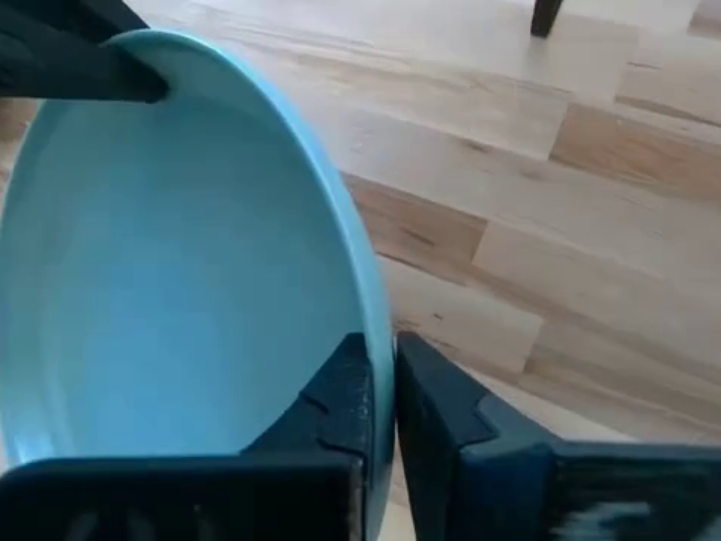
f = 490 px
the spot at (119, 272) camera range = 166 mm
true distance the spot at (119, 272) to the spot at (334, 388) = 123 mm
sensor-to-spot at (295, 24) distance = 349 mm
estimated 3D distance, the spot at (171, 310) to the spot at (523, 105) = 248 mm
